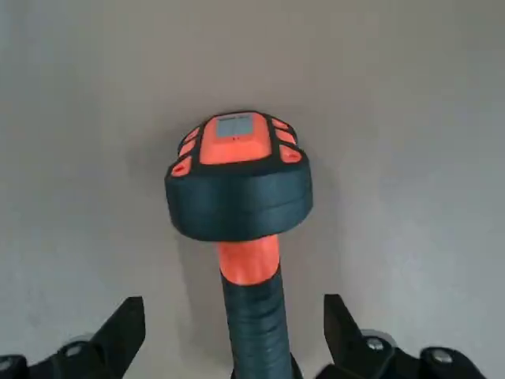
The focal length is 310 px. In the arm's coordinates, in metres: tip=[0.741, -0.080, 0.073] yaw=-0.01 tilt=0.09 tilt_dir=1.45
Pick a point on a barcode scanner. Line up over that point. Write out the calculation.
Barcode scanner: pixel (238, 190)
Spot straight below the gripper: (236, 297)
Error right in the image: about 0.003 m
Error up in the image: about 0.055 m
Image right, in the arm's axes = (cos(yaw), sin(yaw)) = (cos(-0.01), sin(-0.01)) = (1.000, -0.010)
Image up, in the arm's axes = (-sin(yaw), cos(yaw)) = (0.010, 1.000)
Move = error right * image right + error up * image up = 0.003 * (1.000, -0.010) + 0.055 * (0.010, 1.000) = (0.004, 0.055) m
Goal = tip + move = (0.741, -0.080) + (0.004, 0.055) = (0.745, -0.025) m
Length of the move = sqrt(0.004^2 + 0.055^2) = 0.055 m
Already lined up (within 0.02 m)? 0.055 >= 0.02, so no
